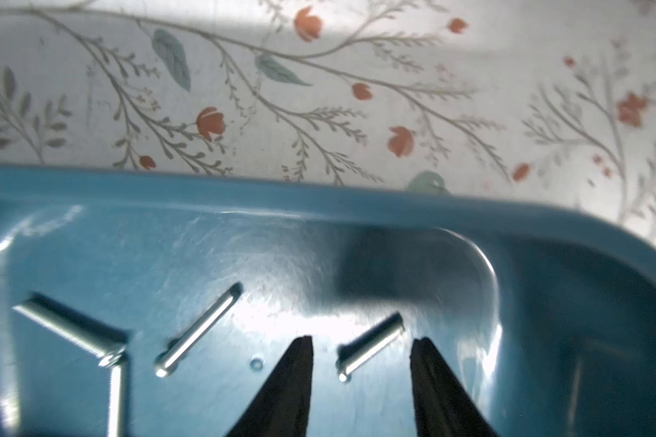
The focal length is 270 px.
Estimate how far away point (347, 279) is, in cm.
11.7
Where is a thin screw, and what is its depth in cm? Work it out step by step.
Position in the image: (166, 362)
Edges: (156, 373), (241, 288)
Size in pixels = sqrt((241 - 156)^2 + (373 - 288)^2) = 120 px
Actual size: about 5.1 cm
Depth = focal length * actual size / size in pixels = 270 * 5.1 / 120 = 11.5 cm
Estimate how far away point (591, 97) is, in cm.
11.4
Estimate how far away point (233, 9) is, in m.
0.11
